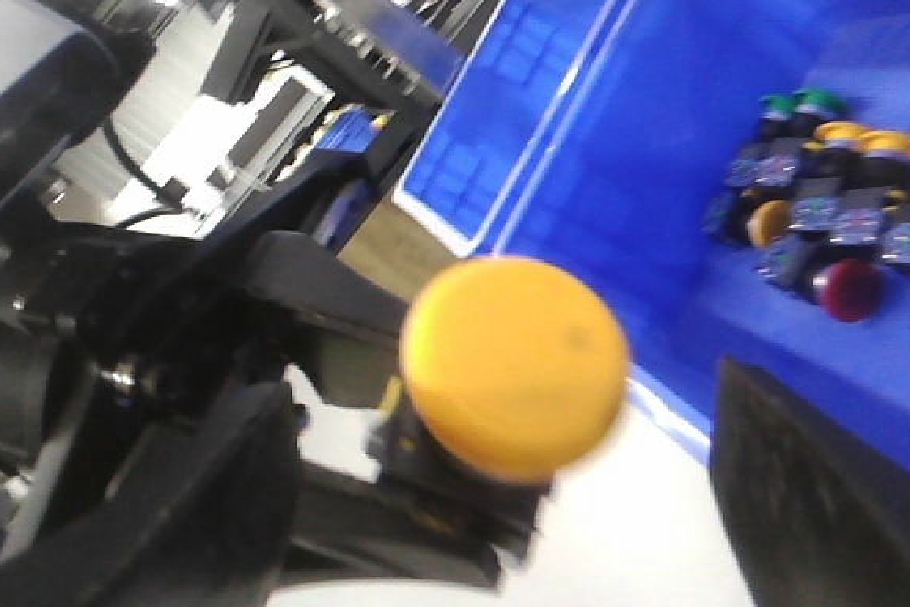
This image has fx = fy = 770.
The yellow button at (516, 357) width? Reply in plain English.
4 centimeters, roughly.
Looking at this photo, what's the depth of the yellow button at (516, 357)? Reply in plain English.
Roughly 12 centimeters from the viewpoint.
